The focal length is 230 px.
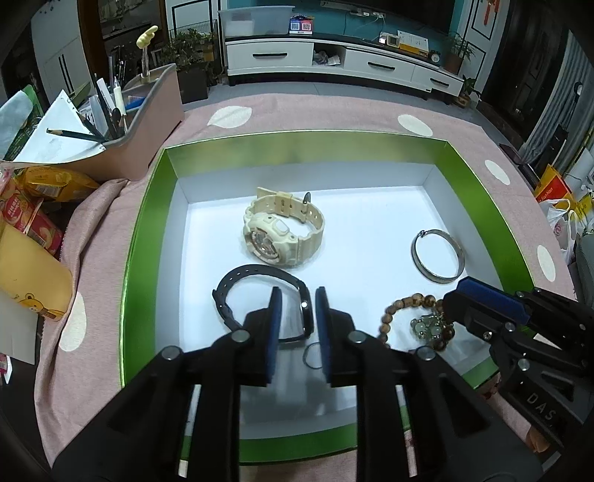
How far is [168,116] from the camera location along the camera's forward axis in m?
0.270

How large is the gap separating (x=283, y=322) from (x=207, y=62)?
1.732 meters

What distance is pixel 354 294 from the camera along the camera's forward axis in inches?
6.82

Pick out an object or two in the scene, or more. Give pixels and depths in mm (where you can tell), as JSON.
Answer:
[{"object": "cream plastic watch", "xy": [282, 232], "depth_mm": 154}, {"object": "black strap watch", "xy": [260, 297], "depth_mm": 169}, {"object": "small dark ring", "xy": [312, 357]}]

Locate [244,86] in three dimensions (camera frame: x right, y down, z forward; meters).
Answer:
(-0.381, -1.071, 1.363)

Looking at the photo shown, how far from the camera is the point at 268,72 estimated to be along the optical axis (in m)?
1.309

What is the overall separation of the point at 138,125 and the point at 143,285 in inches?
8.31

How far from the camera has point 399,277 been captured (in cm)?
18.2

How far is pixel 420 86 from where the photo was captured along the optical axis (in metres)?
1.420

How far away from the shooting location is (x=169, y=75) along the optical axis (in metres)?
0.232

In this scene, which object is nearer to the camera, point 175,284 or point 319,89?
point 175,284

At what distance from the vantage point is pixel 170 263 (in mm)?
155

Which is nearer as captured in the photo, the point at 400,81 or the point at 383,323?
the point at 383,323

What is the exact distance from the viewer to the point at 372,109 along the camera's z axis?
1.141 feet

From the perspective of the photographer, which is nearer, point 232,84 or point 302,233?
point 302,233

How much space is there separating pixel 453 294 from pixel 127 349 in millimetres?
180

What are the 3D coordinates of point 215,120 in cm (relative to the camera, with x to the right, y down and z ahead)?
(-12.2, -17.3, 29.7)

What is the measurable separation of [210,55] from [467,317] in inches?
74.88
